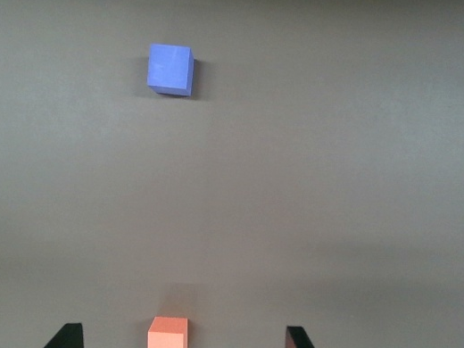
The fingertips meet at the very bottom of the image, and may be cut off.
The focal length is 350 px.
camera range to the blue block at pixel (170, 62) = 20 inches
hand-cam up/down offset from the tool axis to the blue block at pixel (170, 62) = Up by 9 inches
